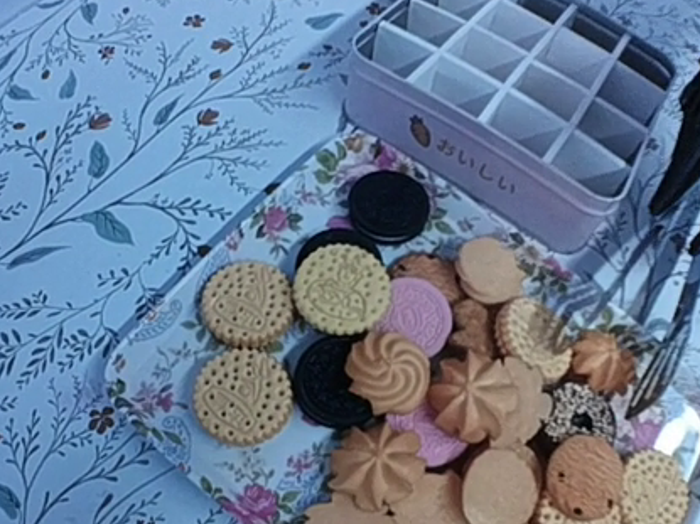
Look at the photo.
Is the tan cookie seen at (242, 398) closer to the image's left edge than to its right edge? yes
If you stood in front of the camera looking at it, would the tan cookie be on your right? yes
